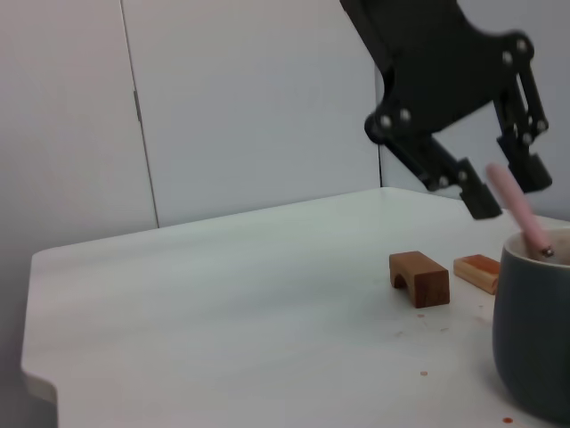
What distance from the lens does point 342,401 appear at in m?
0.323

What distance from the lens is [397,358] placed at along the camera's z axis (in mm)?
369

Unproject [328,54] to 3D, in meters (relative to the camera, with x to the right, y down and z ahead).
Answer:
(0.062, -0.267, 0.902)

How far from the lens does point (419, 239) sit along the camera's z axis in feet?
2.123

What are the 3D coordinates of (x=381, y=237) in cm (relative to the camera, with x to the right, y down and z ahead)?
(11.3, 2.8, 67.2)

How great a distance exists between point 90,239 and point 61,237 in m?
0.039

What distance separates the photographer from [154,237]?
0.783 meters

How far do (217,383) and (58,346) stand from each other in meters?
0.163

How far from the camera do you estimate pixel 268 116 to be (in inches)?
34.78

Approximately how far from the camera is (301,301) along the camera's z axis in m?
0.484

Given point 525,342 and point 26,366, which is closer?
point 525,342

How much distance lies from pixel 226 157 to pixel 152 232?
6.60 inches

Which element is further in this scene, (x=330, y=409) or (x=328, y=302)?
(x=328, y=302)

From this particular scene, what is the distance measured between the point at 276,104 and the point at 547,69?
1.328ft

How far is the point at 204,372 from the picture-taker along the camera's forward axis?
37.4cm

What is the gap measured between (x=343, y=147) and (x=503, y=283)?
67.0 centimetres

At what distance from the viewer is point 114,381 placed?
0.374 m

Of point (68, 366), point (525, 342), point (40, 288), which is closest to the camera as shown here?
point (525, 342)

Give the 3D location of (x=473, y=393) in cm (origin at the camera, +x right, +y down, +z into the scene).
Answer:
(10.7, 10.5, 31.9)

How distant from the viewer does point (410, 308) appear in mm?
449

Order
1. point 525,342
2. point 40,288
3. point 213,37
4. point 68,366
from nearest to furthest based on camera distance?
1. point 525,342
2. point 68,366
3. point 40,288
4. point 213,37

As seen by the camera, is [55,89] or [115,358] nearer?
[115,358]

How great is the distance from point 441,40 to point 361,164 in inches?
27.32
